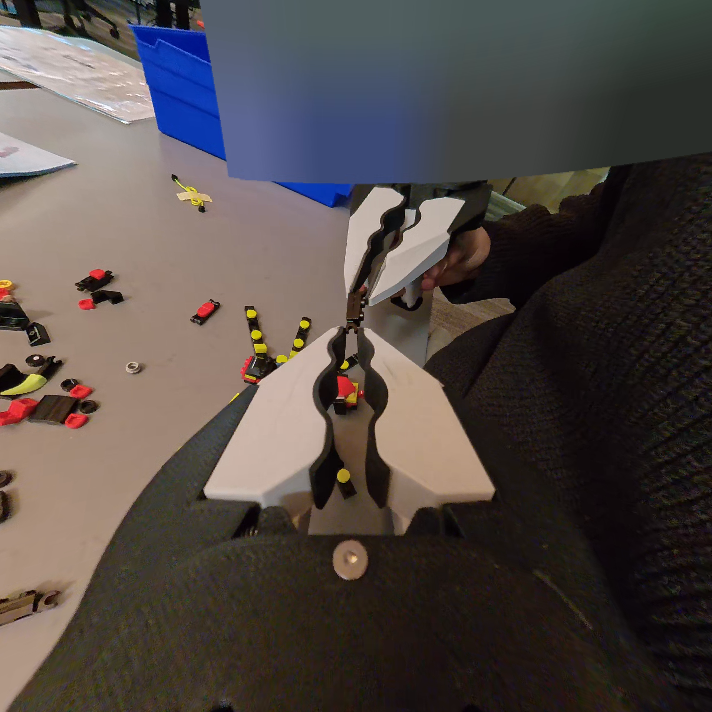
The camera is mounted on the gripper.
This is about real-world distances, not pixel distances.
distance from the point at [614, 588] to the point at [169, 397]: 24.7 centimetres
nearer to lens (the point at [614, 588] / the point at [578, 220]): the point at [614, 588]
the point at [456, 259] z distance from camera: 24.3 centimetres
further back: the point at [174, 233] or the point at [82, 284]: the point at [174, 233]
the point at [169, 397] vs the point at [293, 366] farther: the point at [169, 397]
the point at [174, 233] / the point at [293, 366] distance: 28.2 centimetres
